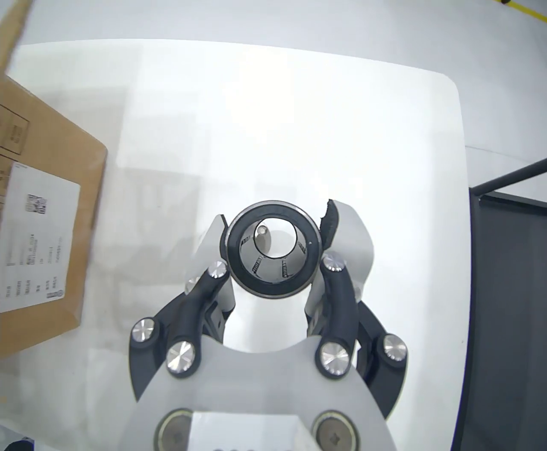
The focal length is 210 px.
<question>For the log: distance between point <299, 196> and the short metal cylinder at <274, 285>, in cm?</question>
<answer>17.8</answer>
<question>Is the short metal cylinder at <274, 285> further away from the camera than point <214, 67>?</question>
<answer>No.</answer>
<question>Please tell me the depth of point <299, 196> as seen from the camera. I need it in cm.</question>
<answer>26.4</answer>
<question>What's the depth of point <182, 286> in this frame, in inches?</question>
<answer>9.8</answer>
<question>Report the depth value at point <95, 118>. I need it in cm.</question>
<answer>28.5</answer>
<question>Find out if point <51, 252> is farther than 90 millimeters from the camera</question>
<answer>Yes.</answer>
